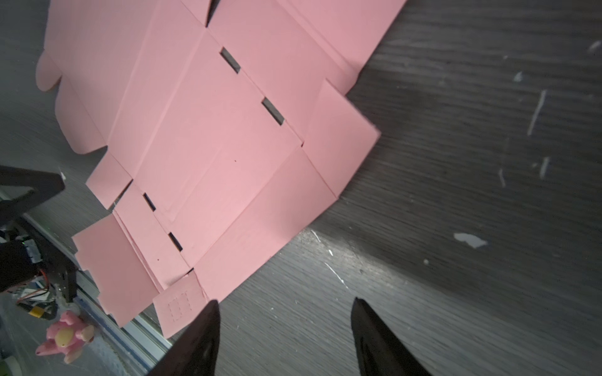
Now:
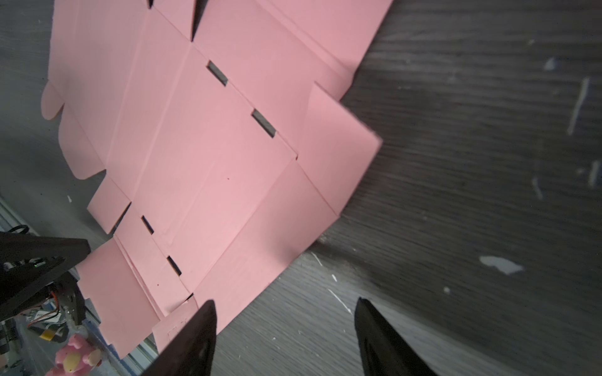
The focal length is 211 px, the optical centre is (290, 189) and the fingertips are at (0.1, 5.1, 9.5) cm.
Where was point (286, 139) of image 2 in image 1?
[293, 127]
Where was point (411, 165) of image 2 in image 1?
[403, 155]
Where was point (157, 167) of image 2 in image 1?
[165, 146]
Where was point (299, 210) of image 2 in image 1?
[303, 191]
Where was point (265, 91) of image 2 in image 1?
[276, 81]
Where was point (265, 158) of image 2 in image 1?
[271, 143]
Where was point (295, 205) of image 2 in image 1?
[299, 187]
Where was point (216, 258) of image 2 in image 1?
[220, 234]
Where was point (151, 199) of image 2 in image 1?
[155, 177]
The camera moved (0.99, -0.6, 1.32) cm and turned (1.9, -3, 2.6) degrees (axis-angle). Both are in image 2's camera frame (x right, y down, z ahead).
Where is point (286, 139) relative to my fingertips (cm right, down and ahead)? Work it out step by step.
Match in image 1: (293, 127)
Lens distortion: small, but non-square pixels can throw off triangulation
Depth ≈ 11.1 cm
Right of the camera ≈ -0.2 cm
Down from the camera ≈ -2.4 cm
From the fingertips = (right, down, depth) − fingertips = (-0.2, -2.4, 11.1) − (0.1, 5.1, 9.5) = (-0.3, -7.5, 1.6) cm
If I closed now, would that point be between the fingertips? no
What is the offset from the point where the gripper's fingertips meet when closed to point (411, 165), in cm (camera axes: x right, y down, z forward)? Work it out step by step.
Match in image 1: (403, 155)
Lens distortion: small
With the camera's turn undone = (403, 155) rotated by (-1.9, 3, -2.6) degrees = (415, 156)
Parallax in y = 156 − 165 = -9 px, too small to triangulate
Depth ≈ 9.4 cm
Right of the camera = (x − centre x) × depth / focal length = (411 − 290) × 9.4 / 211 = 5.4 cm
Down from the camera = (y − centre y) × depth / focal length = (165 − 189) × 9.4 / 211 = -1.1 cm
From the fingertips = (right, down, depth) − fingertips = (5.4, -1.1, 9.4) − (0.1, 5.1, 9.5) = (5.3, -6.2, -0.1) cm
If I closed now, would that point be between the fingertips? no
